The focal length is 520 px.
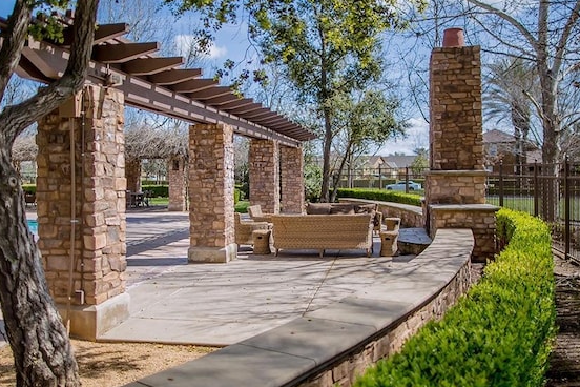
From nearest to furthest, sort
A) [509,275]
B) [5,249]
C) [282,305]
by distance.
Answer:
[5,249] → [509,275] → [282,305]

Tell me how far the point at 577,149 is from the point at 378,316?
21859 mm

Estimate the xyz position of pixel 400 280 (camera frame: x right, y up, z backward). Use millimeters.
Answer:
(916, -716, -4358)

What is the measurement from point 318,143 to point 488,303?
22683 millimetres

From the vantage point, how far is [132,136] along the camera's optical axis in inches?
882

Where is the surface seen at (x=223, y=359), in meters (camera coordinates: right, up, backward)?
(-0.31, -0.78, -2.47)

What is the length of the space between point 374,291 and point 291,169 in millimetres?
14632

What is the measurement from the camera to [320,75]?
19.2 meters

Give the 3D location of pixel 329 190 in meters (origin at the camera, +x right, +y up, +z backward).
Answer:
(1.74, 0.12, -23.21)

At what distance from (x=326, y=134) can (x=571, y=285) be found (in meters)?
13.6

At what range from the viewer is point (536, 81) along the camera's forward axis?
1755 cm

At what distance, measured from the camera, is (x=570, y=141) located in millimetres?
19216

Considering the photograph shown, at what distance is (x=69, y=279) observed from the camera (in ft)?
17.1

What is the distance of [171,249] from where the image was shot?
11062 millimetres

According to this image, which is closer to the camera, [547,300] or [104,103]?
[547,300]

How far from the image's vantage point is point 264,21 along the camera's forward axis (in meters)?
5.53

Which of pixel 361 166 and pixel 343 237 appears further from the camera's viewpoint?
pixel 361 166

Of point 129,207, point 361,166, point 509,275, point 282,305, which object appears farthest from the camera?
point 361,166

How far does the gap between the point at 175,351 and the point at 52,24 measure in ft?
9.74

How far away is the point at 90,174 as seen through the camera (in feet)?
17.1

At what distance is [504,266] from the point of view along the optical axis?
4.53m

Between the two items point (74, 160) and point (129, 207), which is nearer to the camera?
point (74, 160)

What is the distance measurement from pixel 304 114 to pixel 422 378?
68.2ft
